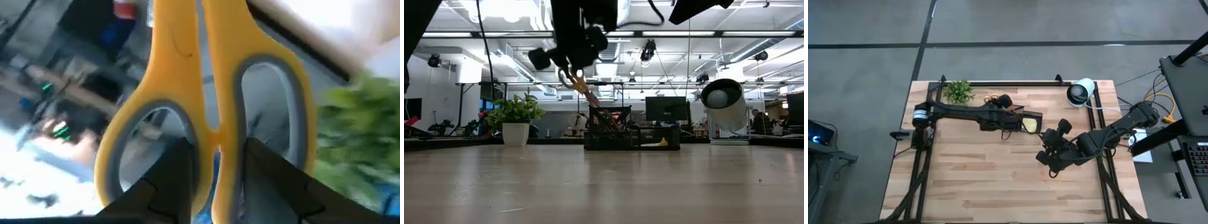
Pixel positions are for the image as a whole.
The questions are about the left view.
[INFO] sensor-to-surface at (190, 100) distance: 0.09 metres
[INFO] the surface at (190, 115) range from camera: 0.09 metres
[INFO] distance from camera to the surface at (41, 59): 2.86 metres
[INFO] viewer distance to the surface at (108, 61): 2.44 metres
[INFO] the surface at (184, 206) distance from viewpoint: 0.07 metres
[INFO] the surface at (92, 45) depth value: 2.40 metres
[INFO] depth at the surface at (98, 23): 2.37 metres
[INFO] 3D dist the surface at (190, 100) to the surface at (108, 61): 2.49 metres
